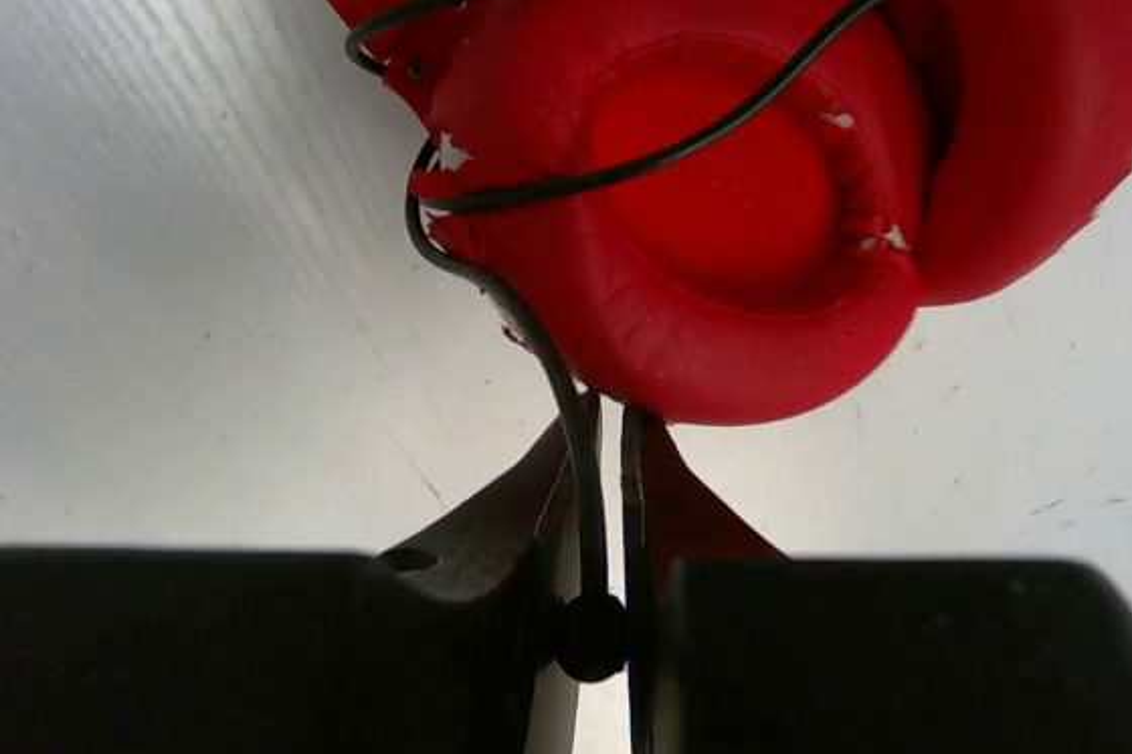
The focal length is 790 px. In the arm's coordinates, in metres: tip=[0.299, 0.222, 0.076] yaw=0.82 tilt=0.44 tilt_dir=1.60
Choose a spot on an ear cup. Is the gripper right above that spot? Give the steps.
Ear cup: at (698, 199)
Going straight down, the gripper lands at: (549, 248)
Offset right in the picture ≈ 0.011 m
Offset up in the picture ≈ 0.043 m
Picture right, in the arm's axes = (cos(yaw), sin(yaw)) = (cos(0.82), sin(0.82)) = (0.682, 0.731)
Picture up, in the arm's axes = (-sin(yaw), cos(yaw)) = (-0.731, 0.682)
Move = offset right × picture right + offset up × picture up = 0.011 × (0.682, 0.731) + 0.043 × (-0.731, 0.682) = (-0.024, 0.037) m
Goal = tip + move = (0.299, 0.222) + (-0.024, 0.037) = (0.275, 0.259) m
Length of the move = √((-0.024)² + 0.037²) = 0.044 m
Lined up (within 0.02 m)? 0.044 ≥ 0.02, so no
